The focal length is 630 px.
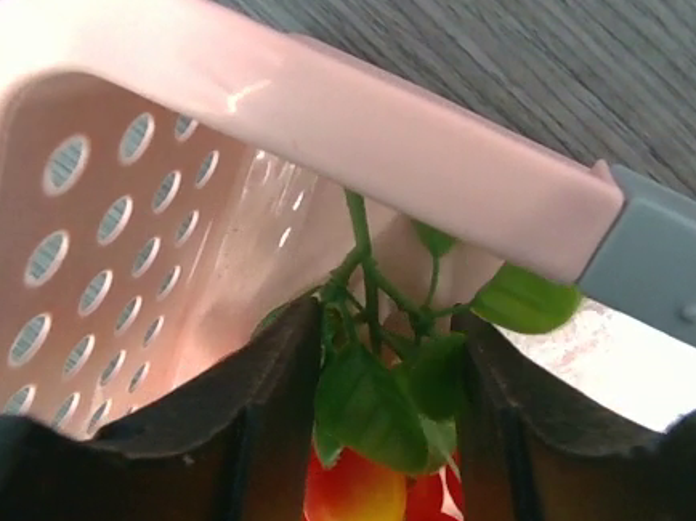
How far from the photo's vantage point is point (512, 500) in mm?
63

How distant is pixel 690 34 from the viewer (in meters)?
0.12

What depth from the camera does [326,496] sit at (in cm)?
12.3

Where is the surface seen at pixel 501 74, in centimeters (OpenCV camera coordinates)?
(3.3, -3.9, 13.0)

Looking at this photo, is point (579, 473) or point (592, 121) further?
point (592, 121)

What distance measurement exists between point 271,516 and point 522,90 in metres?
0.10

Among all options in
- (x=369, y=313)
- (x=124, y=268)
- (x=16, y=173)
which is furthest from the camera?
(x=369, y=313)

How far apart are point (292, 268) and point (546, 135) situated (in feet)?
0.23

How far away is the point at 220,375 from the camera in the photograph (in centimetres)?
9.9

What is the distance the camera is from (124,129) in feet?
0.29

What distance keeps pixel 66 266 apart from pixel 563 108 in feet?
0.33

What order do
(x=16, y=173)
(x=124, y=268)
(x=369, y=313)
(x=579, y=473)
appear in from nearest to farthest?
(x=579, y=473), (x=16, y=173), (x=124, y=268), (x=369, y=313)

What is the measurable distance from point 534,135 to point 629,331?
0.173 ft

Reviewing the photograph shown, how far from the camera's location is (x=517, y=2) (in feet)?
0.41

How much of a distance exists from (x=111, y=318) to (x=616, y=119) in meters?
0.11

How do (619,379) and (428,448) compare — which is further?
(619,379)

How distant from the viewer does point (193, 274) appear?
0.16m

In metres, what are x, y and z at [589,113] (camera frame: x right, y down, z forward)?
(0.051, -0.031, 0.129)

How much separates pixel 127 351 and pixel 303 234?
48 mm

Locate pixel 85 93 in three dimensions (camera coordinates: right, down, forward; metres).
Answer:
(-0.030, -0.019, 0.075)

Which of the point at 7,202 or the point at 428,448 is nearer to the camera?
the point at 7,202

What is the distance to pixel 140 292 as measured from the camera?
0.13 metres

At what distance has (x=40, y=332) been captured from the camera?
0.327ft
